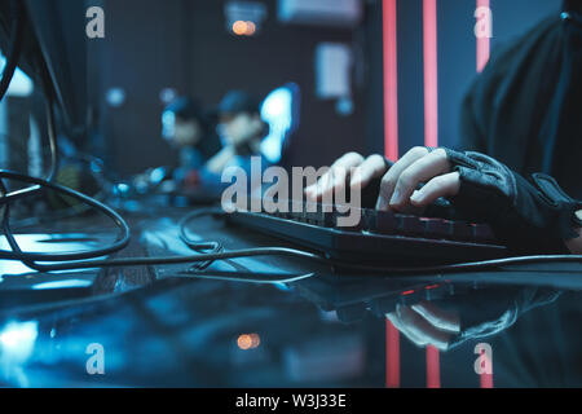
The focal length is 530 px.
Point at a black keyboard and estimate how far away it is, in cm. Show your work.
Position in the image: (378, 237)
Edge pixels: (228, 219), (507, 252)
Span in pixels = √((507 − 228)² + (252 − 219)²) = 281 px
True span ≈ 35.0 cm
Distance from the camera = focal length × true span ÷ span in pixels = 530 × 35.0 ÷ 281 = 66.0 cm
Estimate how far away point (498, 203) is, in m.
0.713
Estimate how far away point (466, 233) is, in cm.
68.4
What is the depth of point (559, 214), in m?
0.761
